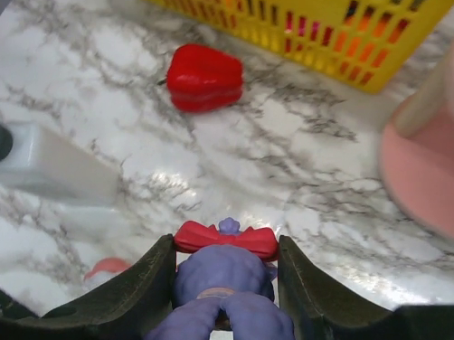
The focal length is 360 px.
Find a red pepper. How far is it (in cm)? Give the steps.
Pixel: (205, 76)
Endpoints: (166, 78), (241, 78)
Apparent span = 241 − 166 = 75 px
True span ≈ 8.8 cm
Depth = focal length × true span ÷ apparent span = 360 × 8.8 ÷ 75 = 42.2 cm
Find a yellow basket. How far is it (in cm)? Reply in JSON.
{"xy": [354, 29], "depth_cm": 33.4}
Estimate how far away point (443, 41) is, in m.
0.454
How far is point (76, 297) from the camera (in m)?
0.430
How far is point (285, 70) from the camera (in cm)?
46.7
